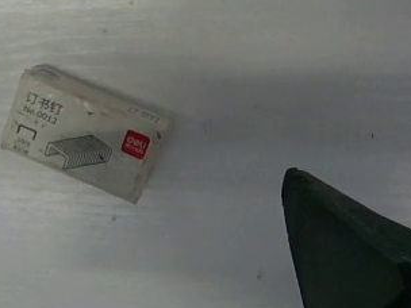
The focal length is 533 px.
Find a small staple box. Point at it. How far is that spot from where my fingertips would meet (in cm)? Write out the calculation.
Where the fingertips would meet: pixel (128, 183), depth ≈ 14.9 cm
Small staple box: pixel (87, 132), depth ≈ 18.2 cm
Forward = object depth − fingertip depth = 18.2 − 14.9 = 3.3 cm
Right of the fingertips ≈ -1.6 cm
Down from the fingertips ≈ -1.3 cm
Total distance = √(forward² + right² + down²) = √(3.3² + (-1.6)² + (-1.3)²) = 3.9 cm
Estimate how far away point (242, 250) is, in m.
0.201
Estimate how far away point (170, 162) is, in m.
0.197
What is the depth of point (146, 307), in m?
0.213
